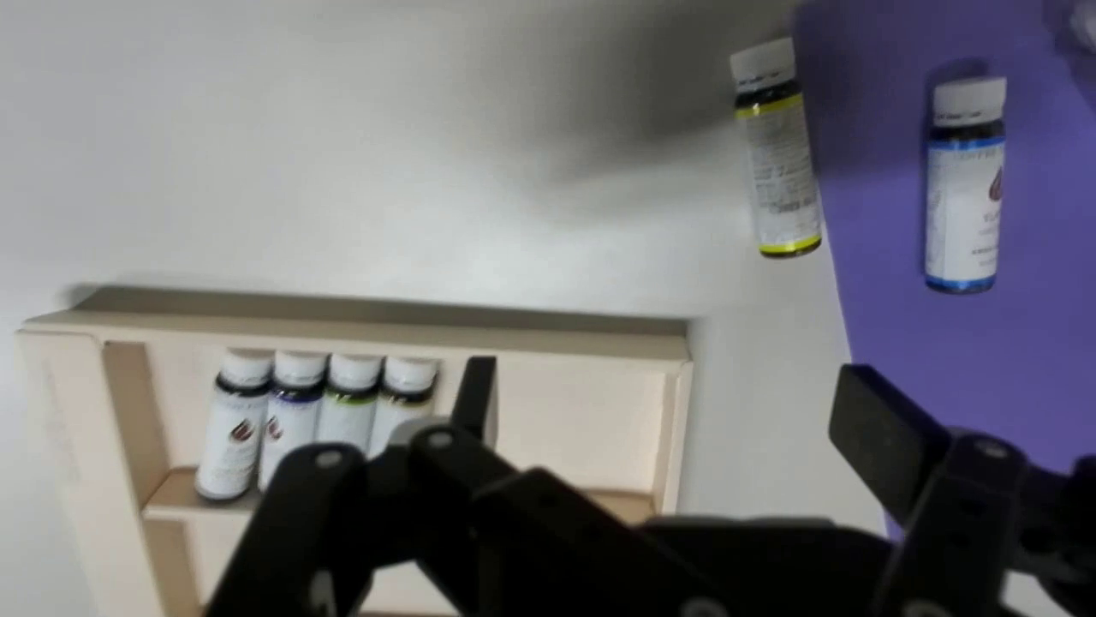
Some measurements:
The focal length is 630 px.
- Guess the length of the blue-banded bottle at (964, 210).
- around 7.9 centimetres
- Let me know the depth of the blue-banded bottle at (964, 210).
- around 23.3 centimetres
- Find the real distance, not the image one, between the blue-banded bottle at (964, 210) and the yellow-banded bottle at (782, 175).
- around 6.8 centimetres
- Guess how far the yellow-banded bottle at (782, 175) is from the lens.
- around 23.5 centimetres
